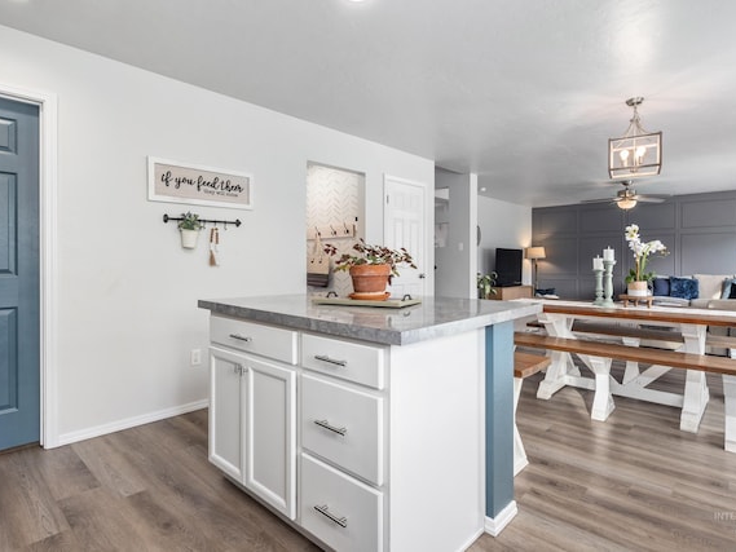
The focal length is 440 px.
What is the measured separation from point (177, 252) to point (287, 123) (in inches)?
57.9

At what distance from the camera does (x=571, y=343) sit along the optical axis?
10.4 feet

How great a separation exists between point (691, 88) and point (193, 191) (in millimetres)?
3648

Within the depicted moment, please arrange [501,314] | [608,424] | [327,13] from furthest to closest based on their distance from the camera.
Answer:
[608,424] > [327,13] > [501,314]

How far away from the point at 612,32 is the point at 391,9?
4.06 ft

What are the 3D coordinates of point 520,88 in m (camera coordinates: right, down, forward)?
(1.12, -1.38, 3.16)

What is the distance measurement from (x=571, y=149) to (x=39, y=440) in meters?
5.31

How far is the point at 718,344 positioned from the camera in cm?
311

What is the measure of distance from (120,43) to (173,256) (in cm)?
131

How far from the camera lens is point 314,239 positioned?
5302 millimetres

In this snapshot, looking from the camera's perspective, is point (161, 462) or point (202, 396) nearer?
point (161, 462)

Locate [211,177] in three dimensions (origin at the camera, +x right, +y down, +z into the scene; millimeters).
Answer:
(-1139, -717, 3210)

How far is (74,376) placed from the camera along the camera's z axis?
104 inches

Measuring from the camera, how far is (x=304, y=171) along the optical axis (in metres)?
3.86

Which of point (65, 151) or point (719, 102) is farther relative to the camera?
point (719, 102)

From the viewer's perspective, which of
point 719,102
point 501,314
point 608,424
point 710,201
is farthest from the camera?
point 710,201

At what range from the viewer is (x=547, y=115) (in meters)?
3.73

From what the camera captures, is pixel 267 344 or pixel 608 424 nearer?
pixel 267 344

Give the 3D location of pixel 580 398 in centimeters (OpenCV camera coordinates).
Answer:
(165, 96, 334)

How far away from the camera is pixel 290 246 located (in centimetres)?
374

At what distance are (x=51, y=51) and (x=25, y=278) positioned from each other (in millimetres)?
1315

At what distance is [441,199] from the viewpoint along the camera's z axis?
24.3 ft

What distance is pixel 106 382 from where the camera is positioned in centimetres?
277
